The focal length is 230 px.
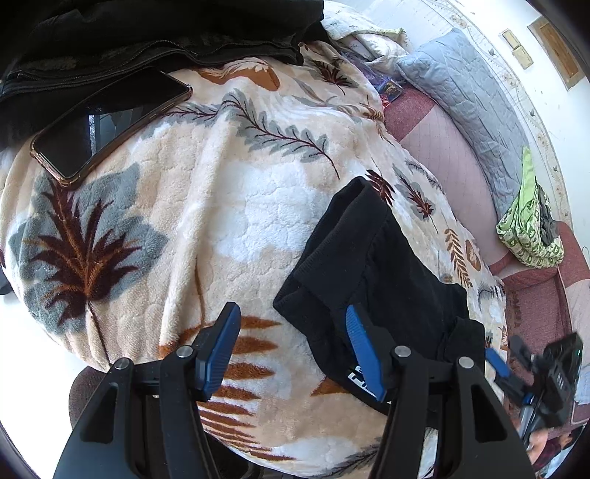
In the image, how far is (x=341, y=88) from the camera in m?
0.42

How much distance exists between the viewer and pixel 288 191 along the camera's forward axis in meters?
0.19

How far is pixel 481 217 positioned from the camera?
1.883ft

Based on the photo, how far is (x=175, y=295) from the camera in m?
0.11

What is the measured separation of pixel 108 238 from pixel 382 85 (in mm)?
681

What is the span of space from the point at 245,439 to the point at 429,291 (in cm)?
24.3

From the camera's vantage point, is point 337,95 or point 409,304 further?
point 337,95

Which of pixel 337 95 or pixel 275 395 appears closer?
pixel 275 395

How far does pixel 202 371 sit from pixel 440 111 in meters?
0.75

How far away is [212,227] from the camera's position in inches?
5.55

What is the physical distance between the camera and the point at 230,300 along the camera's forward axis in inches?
5.18

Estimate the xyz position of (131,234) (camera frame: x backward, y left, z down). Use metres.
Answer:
(-0.112, 0.098, -0.007)

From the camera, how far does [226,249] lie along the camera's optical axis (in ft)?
0.47

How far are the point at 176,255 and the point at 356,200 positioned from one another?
0.13 m

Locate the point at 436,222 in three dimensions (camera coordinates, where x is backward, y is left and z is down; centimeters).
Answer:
(-40.3, -29.4, -5.1)

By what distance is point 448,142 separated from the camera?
0.50 metres

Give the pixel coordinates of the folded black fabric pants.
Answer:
[372, 280]

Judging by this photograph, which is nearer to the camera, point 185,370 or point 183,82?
point 185,370
